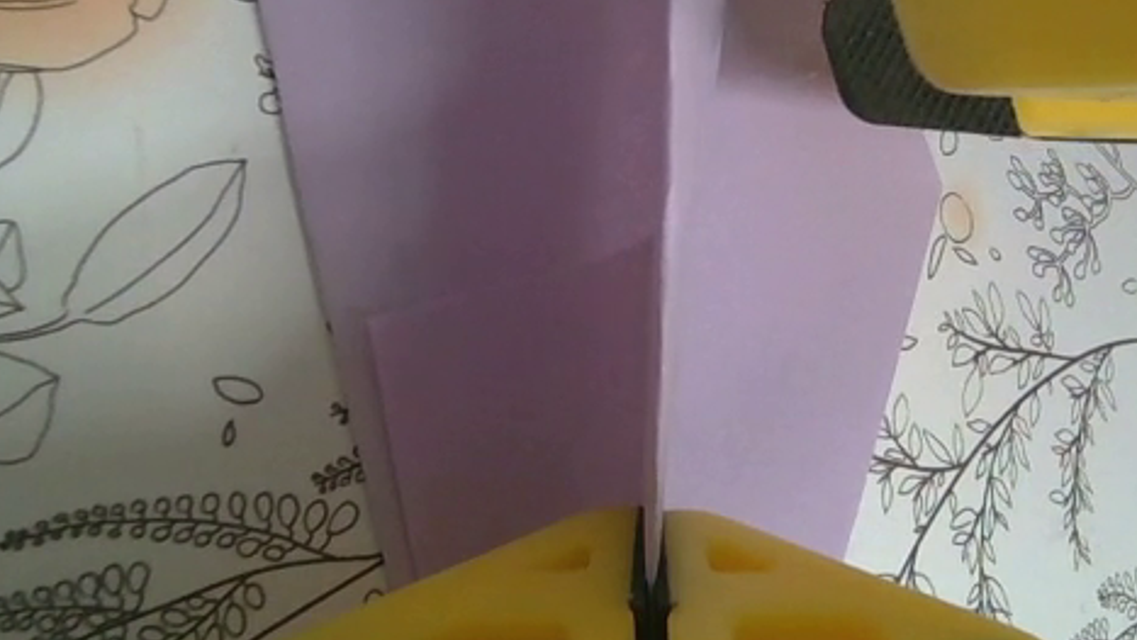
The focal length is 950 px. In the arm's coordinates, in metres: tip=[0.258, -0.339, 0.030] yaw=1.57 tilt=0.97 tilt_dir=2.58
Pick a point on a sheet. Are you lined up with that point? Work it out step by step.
Sheet: at (502, 59)
Where the gripper would land if it went straight down: (569, 550)
Offset right in the picture: about -0.012 m
Offset up in the picture: about 0.056 m
Picture right, in the arm's axes = (cos(yaw), sin(yaw)) = (cos(1.57), sin(1.57)) = (0.001, 1.000)
Picture up, in the arm's axes = (-sin(yaw), cos(yaw)) = (-1.000, 0.001)
Move = offset right * picture right + offset up * picture up = -0.012 * (0.001, 1.000) + 0.056 * (-1.000, 0.001) = (-0.056, -0.012) m
New position = tip + move = (0.258, -0.339) + (-0.056, -0.012) = (0.202, -0.351) m
Distance to move = sqrt((-0.056)^2 + (-0.012)^2) = 0.057 m
Lined up (within 0.02 m)? 0.057 >= 0.02, so no
